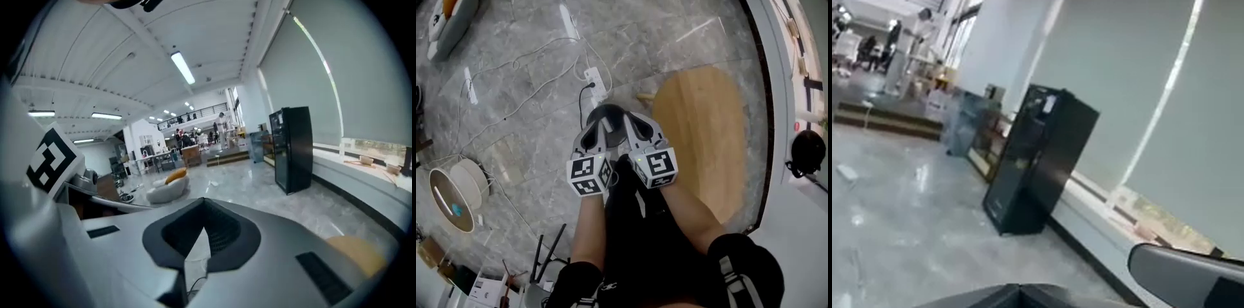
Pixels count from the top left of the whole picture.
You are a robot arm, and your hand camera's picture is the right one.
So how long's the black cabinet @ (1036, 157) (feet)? 3.4 ft
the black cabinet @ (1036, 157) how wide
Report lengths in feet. 1.7 ft
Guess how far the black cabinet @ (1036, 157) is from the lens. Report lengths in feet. 4.4 ft
